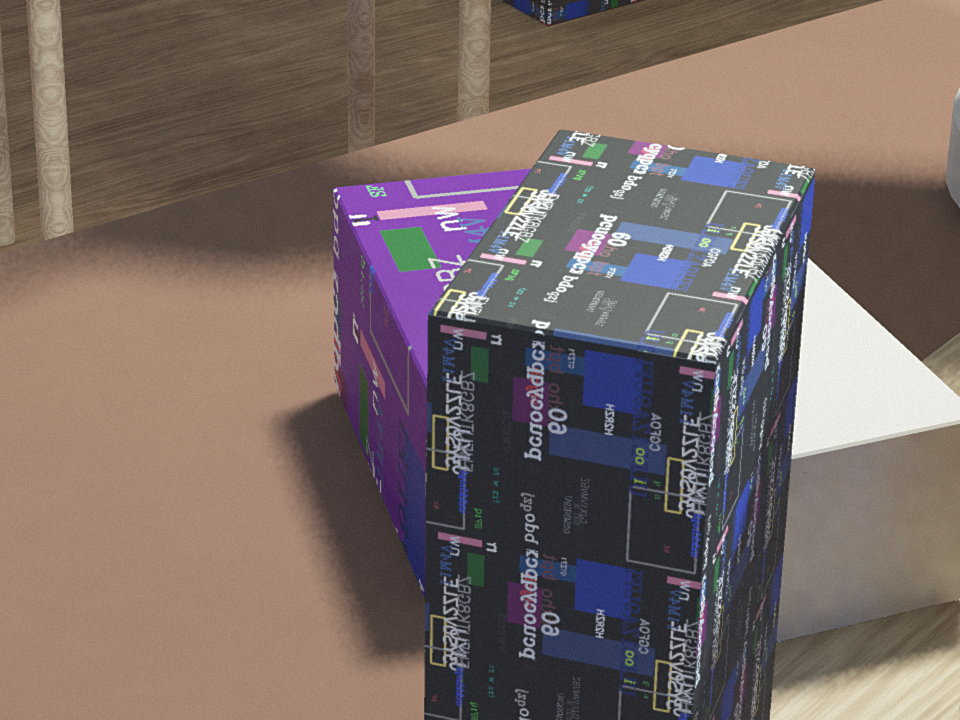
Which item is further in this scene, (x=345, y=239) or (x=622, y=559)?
(x=345, y=239)

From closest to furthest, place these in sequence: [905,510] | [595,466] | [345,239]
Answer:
[595,466], [905,510], [345,239]

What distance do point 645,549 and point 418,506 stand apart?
0.212 metres

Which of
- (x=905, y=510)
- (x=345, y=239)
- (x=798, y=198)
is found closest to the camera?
(x=798, y=198)

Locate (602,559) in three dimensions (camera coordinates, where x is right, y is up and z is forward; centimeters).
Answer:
(2.6, -4.3, 62.2)

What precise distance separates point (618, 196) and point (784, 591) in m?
0.189

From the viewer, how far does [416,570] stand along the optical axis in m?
0.836

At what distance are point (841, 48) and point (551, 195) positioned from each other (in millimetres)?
554

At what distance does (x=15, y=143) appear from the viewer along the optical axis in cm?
313.8

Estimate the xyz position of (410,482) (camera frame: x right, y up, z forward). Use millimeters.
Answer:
(-20, -35, 831)

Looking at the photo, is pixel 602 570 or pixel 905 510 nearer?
pixel 602 570

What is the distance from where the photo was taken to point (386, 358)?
2.773 feet

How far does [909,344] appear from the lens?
970 millimetres

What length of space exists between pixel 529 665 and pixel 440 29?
2.825 meters

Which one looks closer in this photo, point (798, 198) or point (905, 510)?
point (798, 198)

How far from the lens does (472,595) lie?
63.8 centimetres

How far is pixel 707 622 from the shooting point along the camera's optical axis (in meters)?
0.633

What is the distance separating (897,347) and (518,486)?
0.806 ft

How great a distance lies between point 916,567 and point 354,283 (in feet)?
0.629

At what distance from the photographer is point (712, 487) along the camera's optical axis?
0.611 m

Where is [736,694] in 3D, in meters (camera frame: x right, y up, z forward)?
(0.061, -0.080, 0.689)

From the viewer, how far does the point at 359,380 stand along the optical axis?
0.891m

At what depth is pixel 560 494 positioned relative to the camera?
618 millimetres
